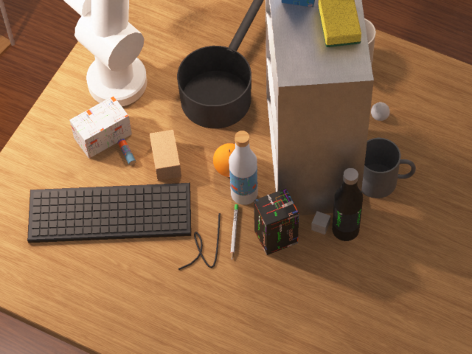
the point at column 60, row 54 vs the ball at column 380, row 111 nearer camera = ball at column 380, row 111
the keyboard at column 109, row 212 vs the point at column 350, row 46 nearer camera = point at column 350, row 46
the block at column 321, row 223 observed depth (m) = 2.84
